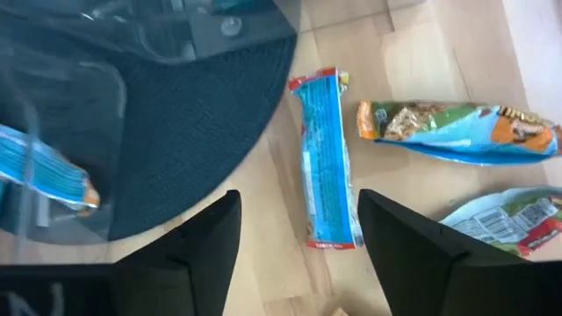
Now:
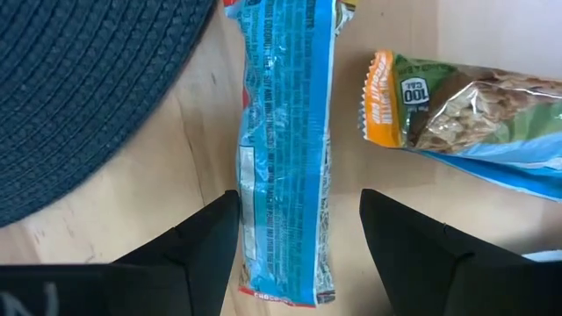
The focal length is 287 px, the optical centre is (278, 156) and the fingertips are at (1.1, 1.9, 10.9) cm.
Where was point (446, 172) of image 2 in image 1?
[413, 158]
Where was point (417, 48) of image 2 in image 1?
[382, 97]
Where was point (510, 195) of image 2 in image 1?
[454, 167]
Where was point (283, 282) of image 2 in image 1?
[334, 230]
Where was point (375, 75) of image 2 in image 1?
[362, 111]
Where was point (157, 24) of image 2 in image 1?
[256, 101]
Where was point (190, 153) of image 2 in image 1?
[274, 165]
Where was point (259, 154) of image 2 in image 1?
[312, 154]
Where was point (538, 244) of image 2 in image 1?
[480, 193]
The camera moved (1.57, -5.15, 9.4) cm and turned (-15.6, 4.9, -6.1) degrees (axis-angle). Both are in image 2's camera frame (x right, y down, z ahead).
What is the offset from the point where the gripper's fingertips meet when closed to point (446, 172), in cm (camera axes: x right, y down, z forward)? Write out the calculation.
Match in image 1: (413, 158)
Lens distortion: small
Without the rotation = (413, 158) rotated by (15.6, -4.9, 6.1) degrees = (391, 93)
Disparity in y = 93 − 172 = -79 px
Pixels from centre = 93 − 156 = -63 px
Depth = (focal length × move down − pixels from centre × move ahead) / disparity = (287 × (-5.15) − (-63) × 9.4) / (-79) = (-1478.05 − (-592.2)) / (-79) = -885.85 / (-79) = 11.2 cm
Right of the camera = (x − centre x) × depth / focal length = (446 − 278) × 11.2 / 287 = 6.6 cm
Down from the camera = (y − centre y) × depth / focal length = (172 − 156) × 11.2 / 287 = 0.6 cm
From the fingertips = (right, down, depth) − fingertips = (6.6, 0.6, 11.2) − (1.1, 1.9, 10.9) = (5.5, -1.3, 0.3) cm
Between the fingers? no
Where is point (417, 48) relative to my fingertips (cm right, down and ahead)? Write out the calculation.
Match in image 1: (382, 97)
Lens distortion: small
Without the rotation = (382, 97) rotated by (15.6, -4.9, 6.1) degrees = (373, 23)
Disparity in x = 373 − 417 = -44 px
Pixels from centre = 373 − 278 = 95 px
Depth = (focal length × move right − pixels from centre × move ahead) / disparity = (287 × 1.57 − 95 × 9.4) / (-44) = (450.59 − 893) / (-44) = -442.41 / (-44) = 10.1 cm
Right of the camera = (x − centre x) × depth / focal length = (417 − 278) × 10.1 / 287 = 4.9 cm
Down from the camera = (y − centre y) × depth / focal length = (48 − 156) × 10.1 / 287 = -3.8 cm
From the fingertips = (right, down, depth) − fingertips = (4.9, -3.8, 10.1) − (1.1, 1.9, 10.9) = (3.8, -5.7, -0.8) cm
Between the fingers? no
